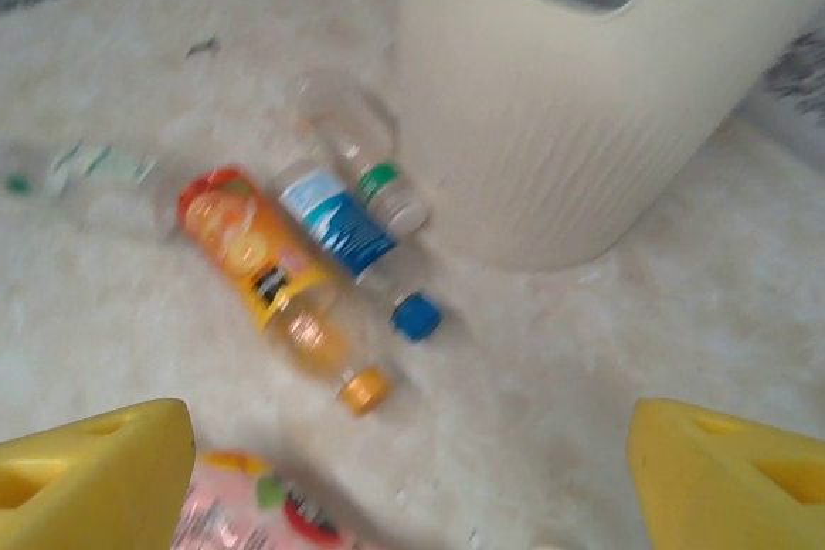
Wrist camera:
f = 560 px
Would shifting the gripper slightly rightward, as seen by the camera, bring it nearer to the blue-capped bottle at x=309, y=189?
Answer: No.
After spinning the image half a turn, is the bin at x=570, y=64 on the right-hand side?
Answer: No.
